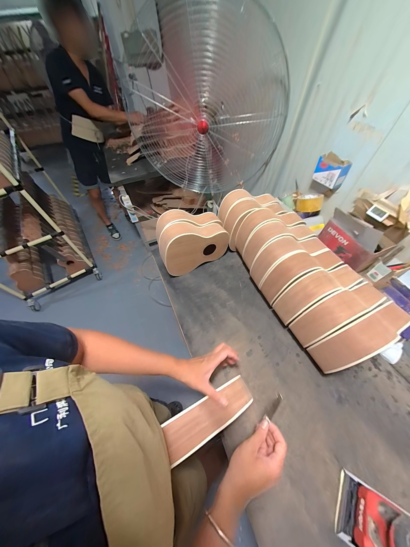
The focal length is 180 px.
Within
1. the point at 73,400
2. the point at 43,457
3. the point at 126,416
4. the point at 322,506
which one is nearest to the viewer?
the point at 43,457

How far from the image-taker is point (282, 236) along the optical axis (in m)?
0.568

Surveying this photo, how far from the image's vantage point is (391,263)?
2.104ft

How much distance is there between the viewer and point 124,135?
1.573 metres

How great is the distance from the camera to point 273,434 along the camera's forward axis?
359 mm

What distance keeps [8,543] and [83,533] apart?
4.9cm

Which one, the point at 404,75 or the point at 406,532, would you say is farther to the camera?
the point at 404,75

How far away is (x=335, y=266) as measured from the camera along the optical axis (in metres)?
0.571

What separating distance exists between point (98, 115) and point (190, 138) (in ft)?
2.463

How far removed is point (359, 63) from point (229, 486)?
1.134 metres

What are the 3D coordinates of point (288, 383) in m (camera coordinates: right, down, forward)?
(0.242, 0.319, 0.521)

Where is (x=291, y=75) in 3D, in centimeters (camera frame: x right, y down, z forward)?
(35.3, -80.8, 73.7)

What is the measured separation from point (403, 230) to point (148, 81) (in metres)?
2.516

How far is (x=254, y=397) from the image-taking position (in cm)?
51.3

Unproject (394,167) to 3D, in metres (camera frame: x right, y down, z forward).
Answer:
(0.590, -0.330, 0.560)

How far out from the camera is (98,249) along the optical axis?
6.154 ft

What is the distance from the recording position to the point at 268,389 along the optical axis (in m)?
0.517

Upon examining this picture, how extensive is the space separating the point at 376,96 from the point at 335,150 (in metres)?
0.164

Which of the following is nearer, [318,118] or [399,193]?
[399,193]

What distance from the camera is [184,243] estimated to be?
0.627 m

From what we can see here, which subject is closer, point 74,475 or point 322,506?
point 74,475

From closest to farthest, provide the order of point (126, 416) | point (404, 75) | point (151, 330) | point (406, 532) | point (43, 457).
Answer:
point (43, 457), point (126, 416), point (406, 532), point (404, 75), point (151, 330)

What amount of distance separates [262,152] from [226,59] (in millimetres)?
405
